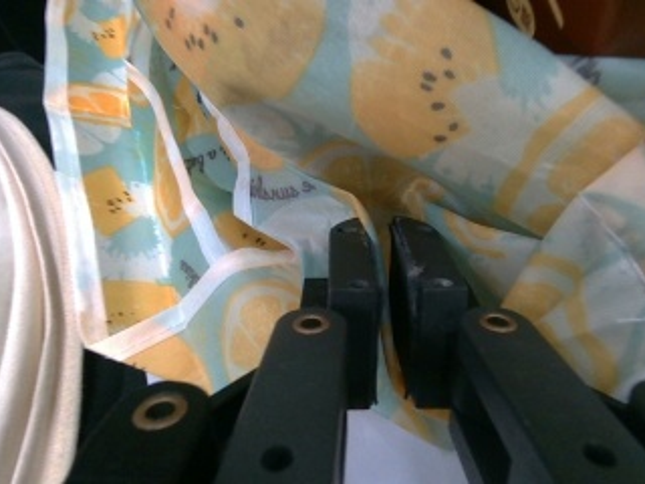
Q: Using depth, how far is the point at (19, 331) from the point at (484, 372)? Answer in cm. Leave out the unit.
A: 16.6
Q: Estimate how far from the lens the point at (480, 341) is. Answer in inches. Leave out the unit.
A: 2.6
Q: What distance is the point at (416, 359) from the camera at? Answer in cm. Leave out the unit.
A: 7.8
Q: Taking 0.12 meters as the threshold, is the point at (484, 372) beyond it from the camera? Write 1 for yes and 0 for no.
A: 0
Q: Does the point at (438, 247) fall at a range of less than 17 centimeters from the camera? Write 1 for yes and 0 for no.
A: 1
